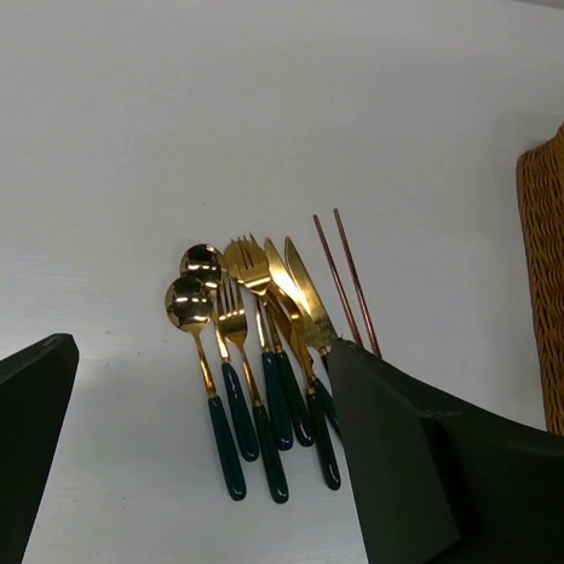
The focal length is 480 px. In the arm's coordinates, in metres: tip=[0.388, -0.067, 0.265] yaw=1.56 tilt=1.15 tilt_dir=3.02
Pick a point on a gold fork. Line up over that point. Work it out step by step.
Gold fork: at (230, 305)
Where the gripper would land: (137, 389)
Error right in the picture ≈ 0.074 m
Error up in the picture ≈ 0.071 m
Picture right, in the arm's axes = (cos(yaw), sin(yaw)) = (cos(1.56), sin(1.56)) = (0.011, 1.000)
Picture up, in the arm's axes = (-sin(yaw), cos(yaw)) = (-1.000, 0.011)
Move = error right · picture right + error up · picture up = 0.074 · (0.011, 1.000) + 0.071 · (-1.000, 0.011) = (-0.070, 0.075) m
New position = tip + move = (0.388, -0.067) + (-0.070, 0.075) = (0.318, 0.008) m
Length of the move = √((-0.070)² + 0.075²) = 0.103 m
Lined up before moving (within 0.02 m)? 0.103 ≥ 0.02, so no
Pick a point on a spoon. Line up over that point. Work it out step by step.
Spoon: at (186, 299)
Where the gripper would land: (137, 389)
Error right in the picture ≈ 0.035 m
Error up in the picture ≈ 0.071 m
Picture right, in the arm's axes = (cos(yaw), sin(yaw)) = (cos(1.56), sin(1.56)) = (0.011, 1.000)
Picture up, in the arm's axes = (-sin(yaw), cos(yaw)) = (-1.000, 0.011)
Move = error right · picture right + error up · picture up = 0.035 · (0.011, 1.000) + 0.071 · (-1.000, 0.011) = (-0.071, 0.036) m
New position = tip + move = (0.388, -0.067) + (-0.071, 0.036) = (0.317, -0.031) m
Length of the move = √((-0.071)² + 0.036²) = 0.080 m
Lined up before moving (within 0.02 m)? 0.080 ≥ 0.02, so no
